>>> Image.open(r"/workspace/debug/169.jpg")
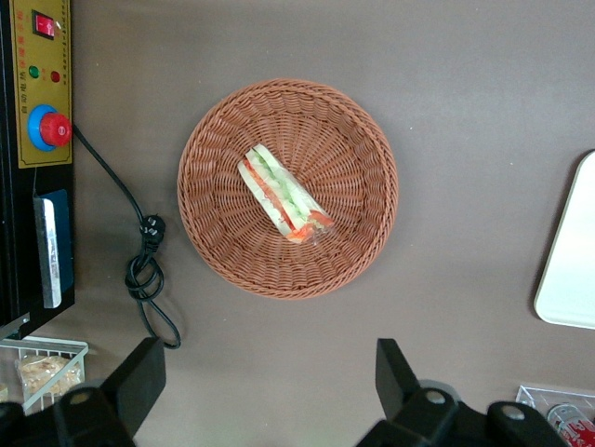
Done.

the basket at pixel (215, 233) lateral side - Left.
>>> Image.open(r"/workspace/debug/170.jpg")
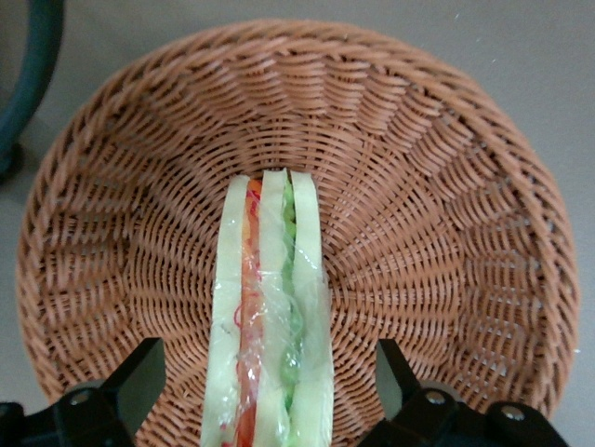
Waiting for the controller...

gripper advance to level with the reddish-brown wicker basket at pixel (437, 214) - 5.8 cm.
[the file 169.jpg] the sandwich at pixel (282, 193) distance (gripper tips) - 28.8 cm.
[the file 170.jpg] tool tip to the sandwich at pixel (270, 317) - 1.9 cm.
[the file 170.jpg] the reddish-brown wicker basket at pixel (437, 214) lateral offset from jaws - Right 9.4 cm.
